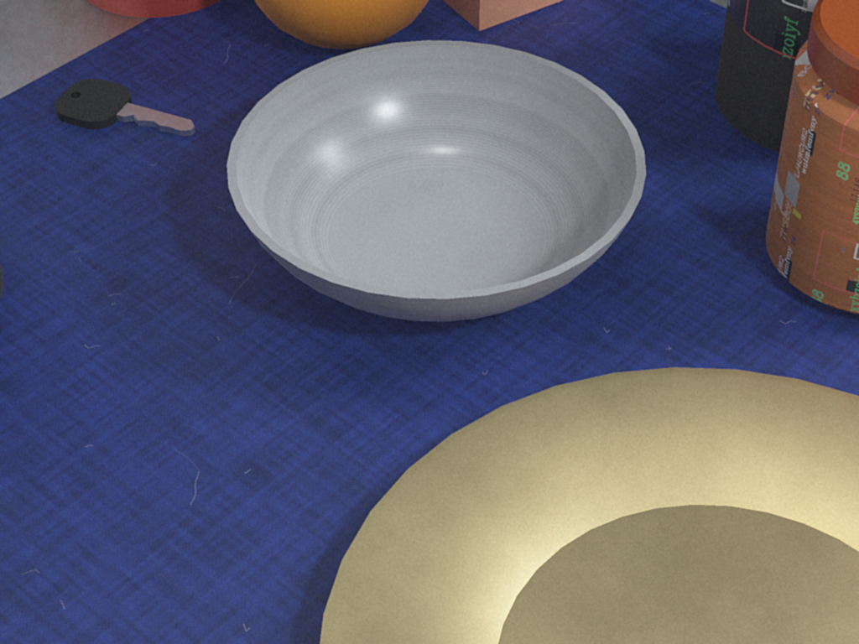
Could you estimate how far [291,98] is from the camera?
581mm

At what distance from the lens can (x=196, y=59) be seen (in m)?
0.655

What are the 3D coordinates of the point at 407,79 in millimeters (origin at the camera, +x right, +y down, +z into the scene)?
(-8, -86, 599)

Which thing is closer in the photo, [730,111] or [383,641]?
[383,641]

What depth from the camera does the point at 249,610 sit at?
463 millimetres

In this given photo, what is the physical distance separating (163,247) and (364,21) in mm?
120

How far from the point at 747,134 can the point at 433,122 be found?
0.115 meters

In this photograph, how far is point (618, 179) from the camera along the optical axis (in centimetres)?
55.7

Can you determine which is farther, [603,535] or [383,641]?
[603,535]

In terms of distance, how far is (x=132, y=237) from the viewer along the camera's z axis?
1.896 ft

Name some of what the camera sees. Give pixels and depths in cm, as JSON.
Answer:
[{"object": "key", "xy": [112, 107], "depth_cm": 62.6}]

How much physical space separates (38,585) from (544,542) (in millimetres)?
141

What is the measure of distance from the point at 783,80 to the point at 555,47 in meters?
0.104

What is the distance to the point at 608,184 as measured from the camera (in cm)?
56.2

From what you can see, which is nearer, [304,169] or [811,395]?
[811,395]

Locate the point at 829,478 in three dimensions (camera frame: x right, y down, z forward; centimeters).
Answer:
(11.4, 4.5, 48.4)

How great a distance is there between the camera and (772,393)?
503mm

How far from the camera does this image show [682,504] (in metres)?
0.484
